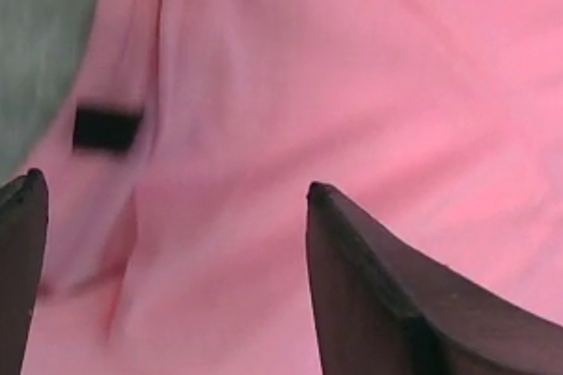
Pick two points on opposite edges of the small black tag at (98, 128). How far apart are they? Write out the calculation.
Physical span ≈ 2.0 cm
Endpoints: (76, 126), (137, 133)
Span in pixels = √((137 - 76)² + (133 - 126)²) = 61 px
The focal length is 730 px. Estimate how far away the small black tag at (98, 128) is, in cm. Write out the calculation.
Distance from the camera = focal length · physical span / span in pixels = 730 · 2.0 / 61 = 23.9 cm
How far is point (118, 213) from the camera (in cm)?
25.4
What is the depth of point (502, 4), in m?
0.28
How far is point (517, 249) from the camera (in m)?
0.33
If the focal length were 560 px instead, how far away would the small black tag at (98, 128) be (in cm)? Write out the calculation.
Distance from the camera = focal length · physical span / span in pixels = 560 · 2.0 / 61 = 18.4 cm
